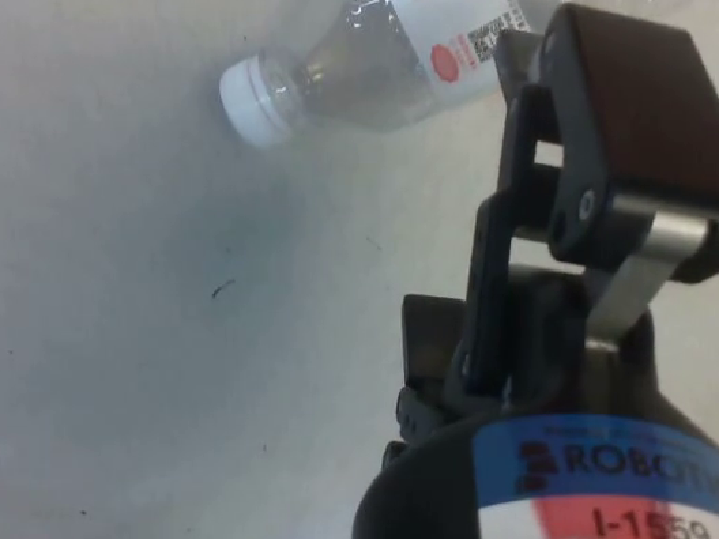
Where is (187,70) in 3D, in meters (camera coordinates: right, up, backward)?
(-0.068, 0.079, -0.334)

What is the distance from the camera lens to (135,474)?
0.503m

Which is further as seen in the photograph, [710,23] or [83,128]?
[83,128]

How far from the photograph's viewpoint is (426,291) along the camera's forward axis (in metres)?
0.411

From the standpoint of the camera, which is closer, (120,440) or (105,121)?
(105,121)

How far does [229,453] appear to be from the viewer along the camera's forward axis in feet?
1.616

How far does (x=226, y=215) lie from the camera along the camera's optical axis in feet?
1.247

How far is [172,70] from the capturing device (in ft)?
1.097

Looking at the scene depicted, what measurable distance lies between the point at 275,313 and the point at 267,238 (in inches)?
1.88

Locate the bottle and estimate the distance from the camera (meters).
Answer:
(391, 51), 0.271 meters

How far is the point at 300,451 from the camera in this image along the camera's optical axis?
0.492 metres

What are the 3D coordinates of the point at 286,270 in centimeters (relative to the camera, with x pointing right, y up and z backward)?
(-3.5, 0.0, -40.1)

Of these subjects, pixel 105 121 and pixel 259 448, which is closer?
pixel 105 121

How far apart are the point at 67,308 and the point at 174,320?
52 millimetres

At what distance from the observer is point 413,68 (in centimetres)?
27.2

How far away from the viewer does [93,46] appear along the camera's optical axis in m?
0.328

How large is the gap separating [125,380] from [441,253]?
0.186m

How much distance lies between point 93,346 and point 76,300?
0.032 meters
